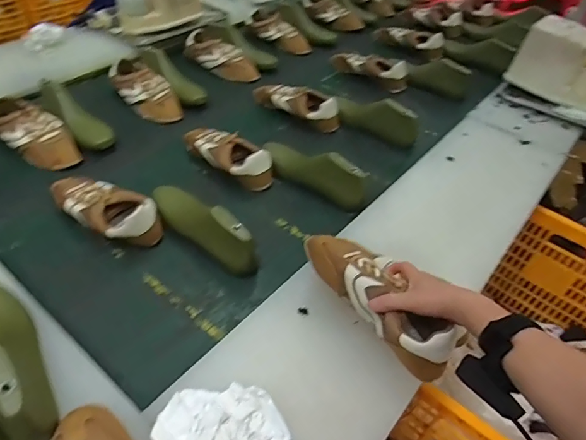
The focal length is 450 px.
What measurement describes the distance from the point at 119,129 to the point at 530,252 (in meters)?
1.053

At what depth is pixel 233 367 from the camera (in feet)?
1.997

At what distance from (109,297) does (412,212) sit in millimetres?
645

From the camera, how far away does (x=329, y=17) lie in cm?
160.3

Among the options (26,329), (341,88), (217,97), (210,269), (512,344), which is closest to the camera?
(512,344)

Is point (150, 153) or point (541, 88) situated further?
point (541, 88)

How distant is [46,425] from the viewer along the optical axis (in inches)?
19.72

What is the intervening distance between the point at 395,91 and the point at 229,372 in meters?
0.994

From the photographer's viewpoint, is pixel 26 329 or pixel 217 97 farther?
pixel 217 97

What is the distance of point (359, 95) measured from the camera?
132.8cm

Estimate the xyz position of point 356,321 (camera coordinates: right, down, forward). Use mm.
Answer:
(92, 147, 651)

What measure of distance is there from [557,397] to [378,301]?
21.9 centimetres

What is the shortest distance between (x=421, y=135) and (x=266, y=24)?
657 millimetres

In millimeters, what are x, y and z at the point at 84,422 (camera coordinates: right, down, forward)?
(-234, 226, 492)

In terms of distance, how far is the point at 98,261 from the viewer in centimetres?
73.6

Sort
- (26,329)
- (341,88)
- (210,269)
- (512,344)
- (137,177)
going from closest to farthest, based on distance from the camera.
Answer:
1. (512,344)
2. (26,329)
3. (210,269)
4. (137,177)
5. (341,88)

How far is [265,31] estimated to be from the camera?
143.9cm

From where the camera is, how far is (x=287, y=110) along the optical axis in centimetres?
110.5

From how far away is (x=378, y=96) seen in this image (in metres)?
1.323

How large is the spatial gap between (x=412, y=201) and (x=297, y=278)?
1.385ft

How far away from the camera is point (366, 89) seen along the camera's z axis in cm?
132.1

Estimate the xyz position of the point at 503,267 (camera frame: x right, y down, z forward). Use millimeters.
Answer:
(558, 126, 1206)
